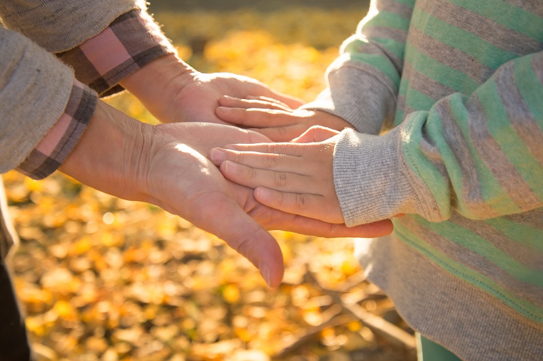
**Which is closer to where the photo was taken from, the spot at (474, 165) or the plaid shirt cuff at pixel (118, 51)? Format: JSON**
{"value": "spot at (474, 165)"}

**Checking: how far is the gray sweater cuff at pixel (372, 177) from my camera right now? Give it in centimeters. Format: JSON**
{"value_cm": 52.1}

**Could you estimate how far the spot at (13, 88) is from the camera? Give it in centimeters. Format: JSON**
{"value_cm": 49.1}

